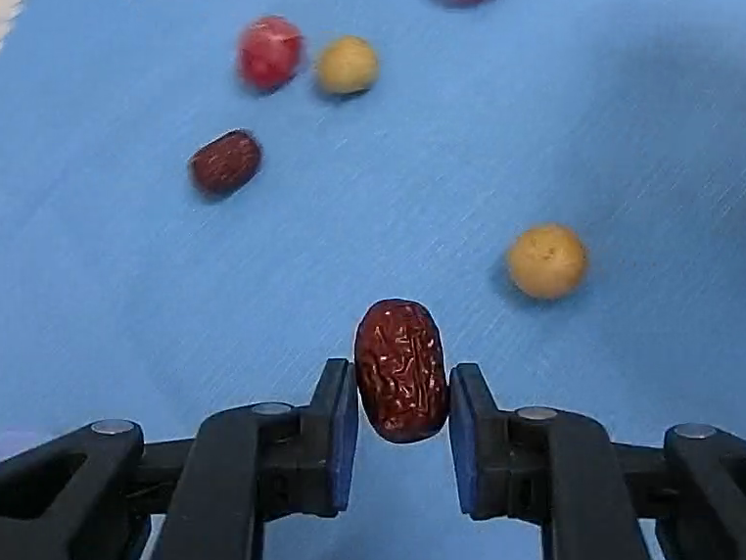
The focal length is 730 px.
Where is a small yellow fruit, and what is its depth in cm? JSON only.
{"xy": [347, 64], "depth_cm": 30.2}
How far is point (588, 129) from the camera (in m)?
0.282
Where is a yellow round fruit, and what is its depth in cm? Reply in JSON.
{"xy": [545, 260], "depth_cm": 23.8}
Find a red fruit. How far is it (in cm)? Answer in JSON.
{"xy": [270, 49], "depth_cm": 31.2}
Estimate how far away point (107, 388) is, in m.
0.267
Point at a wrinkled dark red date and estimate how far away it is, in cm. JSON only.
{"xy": [400, 369], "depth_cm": 14.3}
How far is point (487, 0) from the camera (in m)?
0.326
